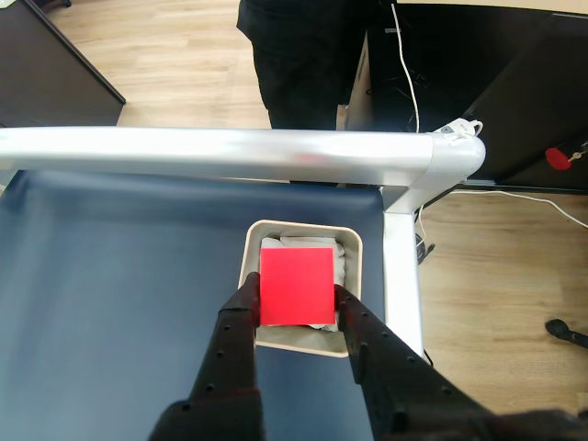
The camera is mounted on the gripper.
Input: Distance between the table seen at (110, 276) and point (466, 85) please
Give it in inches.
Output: 33.2
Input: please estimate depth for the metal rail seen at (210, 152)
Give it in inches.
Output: 6.2
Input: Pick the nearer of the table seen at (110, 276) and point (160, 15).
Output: table seen at (110, 276)
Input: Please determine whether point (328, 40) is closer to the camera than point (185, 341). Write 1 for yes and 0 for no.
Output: 0
